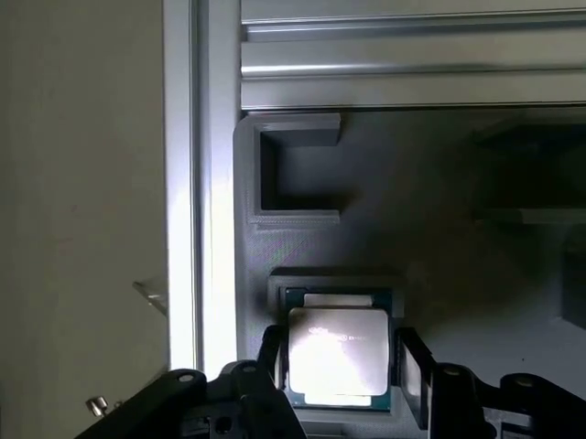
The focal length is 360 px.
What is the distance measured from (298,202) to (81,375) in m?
1.114

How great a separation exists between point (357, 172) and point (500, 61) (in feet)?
0.260

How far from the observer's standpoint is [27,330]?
1002mm

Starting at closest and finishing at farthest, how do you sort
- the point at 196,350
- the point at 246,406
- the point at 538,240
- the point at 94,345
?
1. the point at 246,406
2. the point at 538,240
3. the point at 196,350
4. the point at 94,345

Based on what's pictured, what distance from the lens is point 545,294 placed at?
0.505 ft

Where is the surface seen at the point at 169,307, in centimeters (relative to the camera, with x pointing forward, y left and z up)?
(17.4, 6.0, -4.1)

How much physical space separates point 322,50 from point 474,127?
0.074 meters

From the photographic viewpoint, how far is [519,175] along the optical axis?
0.498 feet

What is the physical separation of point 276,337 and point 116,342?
99.8 centimetres

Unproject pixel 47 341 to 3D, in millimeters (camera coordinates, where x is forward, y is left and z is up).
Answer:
(999, 688, -331)

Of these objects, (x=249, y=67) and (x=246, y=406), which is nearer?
(x=246, y=406)

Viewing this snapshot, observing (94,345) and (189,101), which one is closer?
(189,101)

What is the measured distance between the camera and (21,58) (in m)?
0.964

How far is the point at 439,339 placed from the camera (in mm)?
159

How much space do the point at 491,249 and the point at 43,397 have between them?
1266 millimetres

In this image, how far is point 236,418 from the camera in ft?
0.288

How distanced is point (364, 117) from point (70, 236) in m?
1.030

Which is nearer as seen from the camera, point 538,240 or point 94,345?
point 538,240

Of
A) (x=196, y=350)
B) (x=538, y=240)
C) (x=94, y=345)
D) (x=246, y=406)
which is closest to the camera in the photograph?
(x=246, y=406)

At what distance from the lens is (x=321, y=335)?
0.148 meters

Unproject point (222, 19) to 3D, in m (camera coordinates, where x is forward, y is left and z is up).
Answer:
(0.164, 0.032, 0.094)

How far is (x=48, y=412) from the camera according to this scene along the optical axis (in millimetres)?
1016

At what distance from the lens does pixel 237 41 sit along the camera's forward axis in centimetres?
16.4
